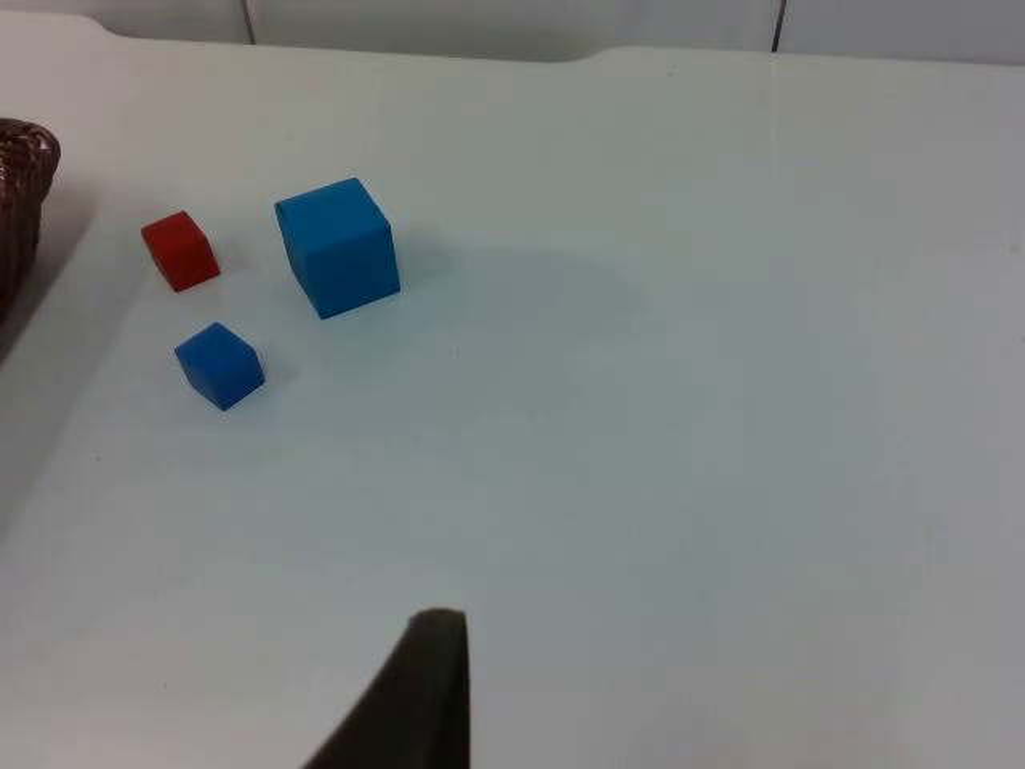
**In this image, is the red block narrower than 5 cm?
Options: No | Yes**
Yes

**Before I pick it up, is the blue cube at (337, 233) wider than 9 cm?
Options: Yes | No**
No

